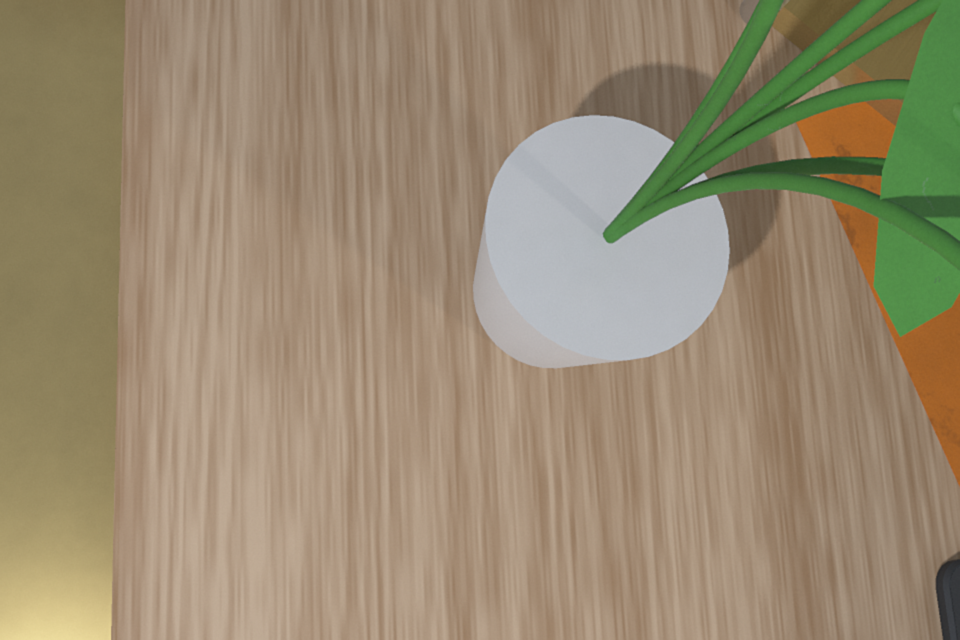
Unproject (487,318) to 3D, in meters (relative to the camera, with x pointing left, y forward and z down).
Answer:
(-0.003, 0.418, -0.001)

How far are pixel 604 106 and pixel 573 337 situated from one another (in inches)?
5.46

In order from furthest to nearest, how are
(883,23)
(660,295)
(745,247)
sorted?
(745,247) > (660,295) > (883,23)

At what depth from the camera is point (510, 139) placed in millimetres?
457

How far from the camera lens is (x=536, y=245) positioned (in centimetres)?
37.0

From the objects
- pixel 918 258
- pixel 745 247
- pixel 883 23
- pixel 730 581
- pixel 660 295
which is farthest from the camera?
pixel 745 247

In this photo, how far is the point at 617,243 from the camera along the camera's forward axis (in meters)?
0.377

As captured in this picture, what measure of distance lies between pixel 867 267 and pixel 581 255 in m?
0.162

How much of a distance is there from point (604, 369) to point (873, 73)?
0.554 feet

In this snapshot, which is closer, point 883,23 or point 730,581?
point 883,23

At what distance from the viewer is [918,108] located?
8.85 inches

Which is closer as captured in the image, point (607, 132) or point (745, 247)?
point (607, 132)

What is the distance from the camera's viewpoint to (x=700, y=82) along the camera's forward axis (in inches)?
18.98

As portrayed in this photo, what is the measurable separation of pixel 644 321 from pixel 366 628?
14.0cm

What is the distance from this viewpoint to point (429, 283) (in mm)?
436

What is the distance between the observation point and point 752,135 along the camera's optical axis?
0.283 meters

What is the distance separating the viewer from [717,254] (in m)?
0.383

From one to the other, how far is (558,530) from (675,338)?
9.3cm

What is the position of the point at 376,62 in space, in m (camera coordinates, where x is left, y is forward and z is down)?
(0.039, 0.453, -0.098)

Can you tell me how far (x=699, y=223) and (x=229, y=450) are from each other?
0.175m

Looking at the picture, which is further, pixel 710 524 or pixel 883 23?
pixel 710 524

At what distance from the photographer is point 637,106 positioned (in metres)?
0.473

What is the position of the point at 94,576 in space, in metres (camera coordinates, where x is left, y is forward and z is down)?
(0.387, 1.197, 0.257)
